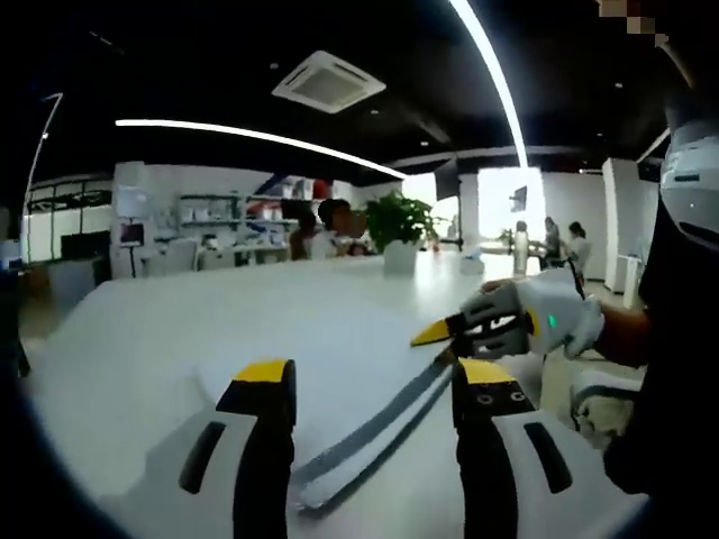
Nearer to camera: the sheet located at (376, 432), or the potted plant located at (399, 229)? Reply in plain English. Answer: In the depth comparison of the sheet located at (376, 432) and the potted plant located at (399, 229), the closer one is the sheet.
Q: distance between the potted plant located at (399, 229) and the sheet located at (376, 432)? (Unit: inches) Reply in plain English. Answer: Measured in 3D, the distance from the potted plant located at (399, 229) to the sheet located at (376, 432) is 32.0 inches.
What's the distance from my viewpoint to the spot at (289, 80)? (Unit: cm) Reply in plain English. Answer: From the lens, the spot at (289, 80) is about 178.5 centimeters away.
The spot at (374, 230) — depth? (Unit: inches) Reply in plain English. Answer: The spot at (374, 230) sits 36.1 inches from the camera.
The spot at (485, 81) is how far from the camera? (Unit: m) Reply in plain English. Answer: The spot at (485, 81) appears at a camera distance of 2.037 meters.
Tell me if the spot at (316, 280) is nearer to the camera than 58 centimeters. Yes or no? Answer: No
